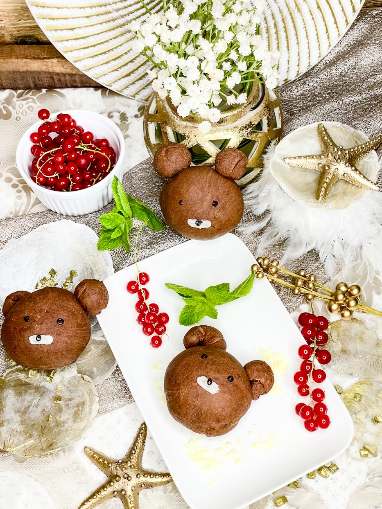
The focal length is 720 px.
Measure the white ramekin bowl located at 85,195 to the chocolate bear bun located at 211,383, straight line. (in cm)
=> 18.5 cm.
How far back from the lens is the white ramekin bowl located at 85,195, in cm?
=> 58.5 cm.
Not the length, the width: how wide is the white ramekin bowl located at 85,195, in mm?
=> 90 mm.
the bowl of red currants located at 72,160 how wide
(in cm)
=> 9.0 cm.
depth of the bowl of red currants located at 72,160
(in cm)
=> 59.3 cm.
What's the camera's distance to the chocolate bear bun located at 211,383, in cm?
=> 52.1 cm.
